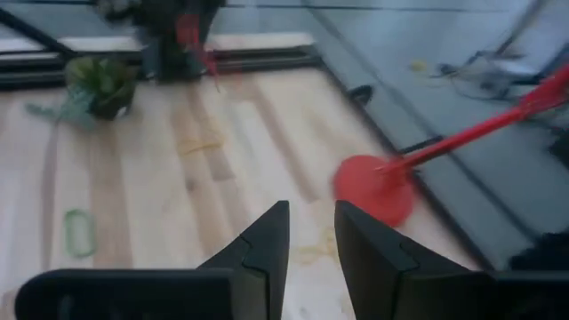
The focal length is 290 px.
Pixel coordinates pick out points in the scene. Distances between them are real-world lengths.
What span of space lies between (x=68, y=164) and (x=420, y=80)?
2723 millimetres

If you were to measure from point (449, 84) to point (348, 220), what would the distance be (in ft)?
9.925

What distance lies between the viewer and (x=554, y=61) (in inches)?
105.80

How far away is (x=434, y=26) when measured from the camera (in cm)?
335.1

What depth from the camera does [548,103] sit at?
38.7cm

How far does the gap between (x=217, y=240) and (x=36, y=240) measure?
0.225m

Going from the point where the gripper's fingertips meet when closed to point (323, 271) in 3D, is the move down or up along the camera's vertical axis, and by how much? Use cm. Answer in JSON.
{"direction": "down", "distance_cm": 13.9}

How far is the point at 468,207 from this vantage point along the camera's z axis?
1.653 m

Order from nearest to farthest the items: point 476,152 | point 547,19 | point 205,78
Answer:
1. point 205,78
2. point 476,152
3. point 547,19

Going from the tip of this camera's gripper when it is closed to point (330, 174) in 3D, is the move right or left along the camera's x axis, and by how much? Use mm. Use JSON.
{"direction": "right", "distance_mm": 72}

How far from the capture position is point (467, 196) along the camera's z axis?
5.599 feet

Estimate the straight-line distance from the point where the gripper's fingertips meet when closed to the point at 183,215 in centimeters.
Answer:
36.1

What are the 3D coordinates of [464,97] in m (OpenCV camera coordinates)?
(1.585, -0.572, 2.546)

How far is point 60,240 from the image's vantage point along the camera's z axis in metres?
0.370

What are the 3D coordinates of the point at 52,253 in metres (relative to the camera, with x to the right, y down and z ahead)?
(-0.291, 0.115, 0.358)

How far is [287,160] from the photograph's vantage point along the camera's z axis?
536 mm

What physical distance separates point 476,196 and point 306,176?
5.410ft

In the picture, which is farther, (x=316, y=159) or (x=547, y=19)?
(x=547, y=19)

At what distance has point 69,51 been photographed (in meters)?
0.495

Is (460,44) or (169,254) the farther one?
(460,44)

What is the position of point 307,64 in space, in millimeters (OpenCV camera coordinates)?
(56, -254, 753)

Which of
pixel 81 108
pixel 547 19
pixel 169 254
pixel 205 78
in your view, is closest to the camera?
pixel 169 254

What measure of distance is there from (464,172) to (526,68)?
72.18 inches

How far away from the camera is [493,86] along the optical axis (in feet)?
9.006

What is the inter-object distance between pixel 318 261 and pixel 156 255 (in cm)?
22.6

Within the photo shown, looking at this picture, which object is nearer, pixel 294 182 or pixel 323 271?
pixel 323 271

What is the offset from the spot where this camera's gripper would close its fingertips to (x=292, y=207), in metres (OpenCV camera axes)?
(0.001, 0.056, 0.365)
